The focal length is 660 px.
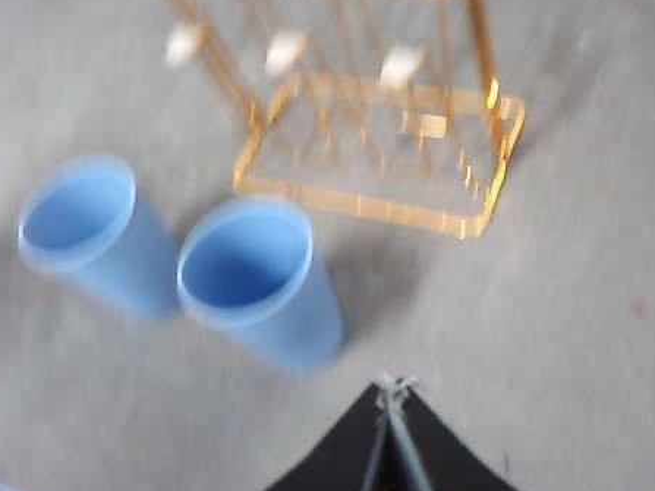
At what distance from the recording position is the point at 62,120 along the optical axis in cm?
68.9

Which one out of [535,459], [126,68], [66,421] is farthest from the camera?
[126,68]

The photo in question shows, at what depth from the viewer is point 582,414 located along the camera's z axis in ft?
1.246

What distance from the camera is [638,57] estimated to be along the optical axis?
0.513 m

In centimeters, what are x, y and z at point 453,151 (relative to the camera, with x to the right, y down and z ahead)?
(10.0, -7.5, 51.9)

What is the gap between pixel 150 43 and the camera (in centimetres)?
72.1

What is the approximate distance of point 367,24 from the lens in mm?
596

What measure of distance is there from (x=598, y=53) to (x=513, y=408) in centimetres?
30.9

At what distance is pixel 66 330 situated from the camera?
0.537 m

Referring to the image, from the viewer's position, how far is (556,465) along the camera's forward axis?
369 millimetres

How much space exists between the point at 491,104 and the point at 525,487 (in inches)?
9.89

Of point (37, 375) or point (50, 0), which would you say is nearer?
point (37, 375)

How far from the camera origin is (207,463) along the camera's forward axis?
43.9 centimetres

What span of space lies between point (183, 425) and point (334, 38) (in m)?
0.383

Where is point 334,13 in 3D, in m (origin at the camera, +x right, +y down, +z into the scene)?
(0.008, -0.228, 0.663)

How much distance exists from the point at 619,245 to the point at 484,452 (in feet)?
0.549

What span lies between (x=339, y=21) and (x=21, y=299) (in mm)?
355

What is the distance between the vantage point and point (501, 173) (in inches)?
19.29

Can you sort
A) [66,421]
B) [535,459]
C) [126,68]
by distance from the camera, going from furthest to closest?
[126,68]
[66,421]
[535,459]

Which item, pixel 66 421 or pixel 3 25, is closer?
pixel 66 421

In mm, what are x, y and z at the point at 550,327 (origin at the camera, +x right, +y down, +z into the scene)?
(144, 53, 415)

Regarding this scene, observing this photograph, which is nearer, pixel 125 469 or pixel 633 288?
pixel 633 288

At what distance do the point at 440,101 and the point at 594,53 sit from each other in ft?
0.430
